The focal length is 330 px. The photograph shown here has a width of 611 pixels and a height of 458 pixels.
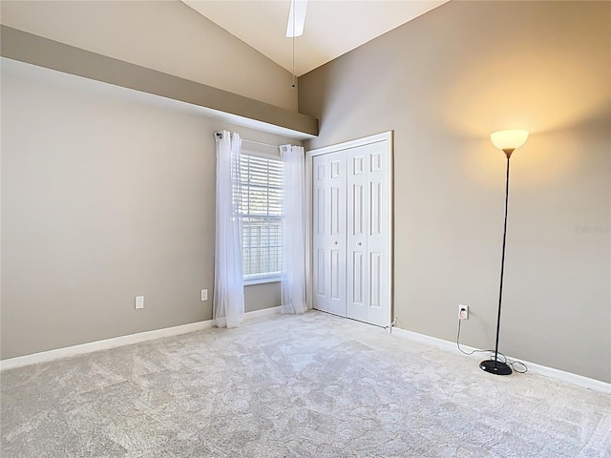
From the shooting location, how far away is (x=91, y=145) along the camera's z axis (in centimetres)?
307

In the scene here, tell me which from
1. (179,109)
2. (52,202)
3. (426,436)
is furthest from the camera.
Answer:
(179,109)

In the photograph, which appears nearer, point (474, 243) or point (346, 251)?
point (474, 243)

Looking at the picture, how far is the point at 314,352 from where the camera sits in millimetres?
3068

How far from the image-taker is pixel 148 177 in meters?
3.43

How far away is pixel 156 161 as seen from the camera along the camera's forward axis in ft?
11.4

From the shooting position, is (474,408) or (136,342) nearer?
(474,408)

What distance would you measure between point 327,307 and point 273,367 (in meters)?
1.86

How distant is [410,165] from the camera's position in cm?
352

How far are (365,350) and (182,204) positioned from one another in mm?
2448

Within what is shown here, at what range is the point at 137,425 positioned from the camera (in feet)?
6.26

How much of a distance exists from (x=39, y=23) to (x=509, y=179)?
418cm

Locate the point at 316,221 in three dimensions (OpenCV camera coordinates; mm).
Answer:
(153, -100, 4641)

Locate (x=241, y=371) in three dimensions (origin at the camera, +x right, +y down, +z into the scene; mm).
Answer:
(-512, 1135, 2645)

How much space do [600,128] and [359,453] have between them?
107 inches

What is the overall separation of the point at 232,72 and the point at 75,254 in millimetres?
2702

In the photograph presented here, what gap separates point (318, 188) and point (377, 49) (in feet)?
5.96

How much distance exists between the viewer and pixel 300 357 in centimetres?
295

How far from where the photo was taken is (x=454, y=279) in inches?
125

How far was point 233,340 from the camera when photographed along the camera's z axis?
11.2ft

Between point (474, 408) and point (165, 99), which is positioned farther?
point (165, 99)

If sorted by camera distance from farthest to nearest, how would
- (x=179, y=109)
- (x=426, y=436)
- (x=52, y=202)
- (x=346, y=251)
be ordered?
1. (x=346, y=251)
2. (x=179, y=109)
3. (x=52, y=202)
4. (x=426, y=436)

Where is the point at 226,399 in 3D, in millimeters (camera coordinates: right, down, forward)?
(-522, 1130, 2205)
